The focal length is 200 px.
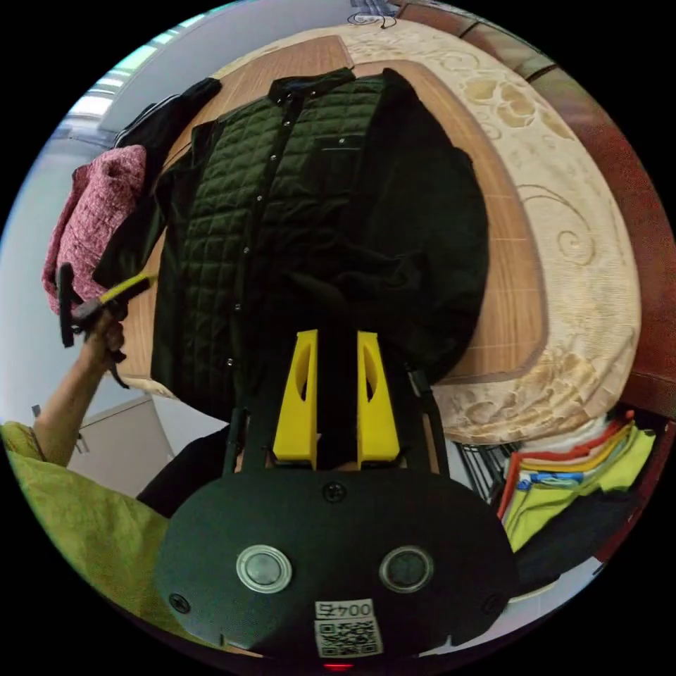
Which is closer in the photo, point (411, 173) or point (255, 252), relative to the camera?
point (411, 173)

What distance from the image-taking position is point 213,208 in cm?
26.2

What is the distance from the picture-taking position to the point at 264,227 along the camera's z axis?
241mm

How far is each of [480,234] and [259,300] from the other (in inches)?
11.32

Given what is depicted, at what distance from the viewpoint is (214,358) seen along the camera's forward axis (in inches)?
11.74

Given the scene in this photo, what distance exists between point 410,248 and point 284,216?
0.570 ft

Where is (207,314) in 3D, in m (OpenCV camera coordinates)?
(-0.229, -0.049, 0.291)

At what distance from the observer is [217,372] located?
0.982 feet

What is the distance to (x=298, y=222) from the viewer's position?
22.8 centimetres

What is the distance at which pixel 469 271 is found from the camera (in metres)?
0.177

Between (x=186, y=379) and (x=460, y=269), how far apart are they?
20.01 inches

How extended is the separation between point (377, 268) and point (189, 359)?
382 millimetres

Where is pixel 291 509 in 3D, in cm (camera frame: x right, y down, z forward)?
(-1.3, 4.4, 4.0)

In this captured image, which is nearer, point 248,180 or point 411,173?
point 411,173

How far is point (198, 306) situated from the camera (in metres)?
0.297

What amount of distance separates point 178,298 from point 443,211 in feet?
1.544

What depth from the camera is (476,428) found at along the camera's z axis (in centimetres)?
23.1

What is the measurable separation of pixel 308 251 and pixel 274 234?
0.063m

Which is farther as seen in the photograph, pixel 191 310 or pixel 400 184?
pixel 191 310

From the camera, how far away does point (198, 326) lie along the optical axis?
30.2 centimetres

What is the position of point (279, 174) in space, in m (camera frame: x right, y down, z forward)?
(-0.091, -0.255, 0.224)
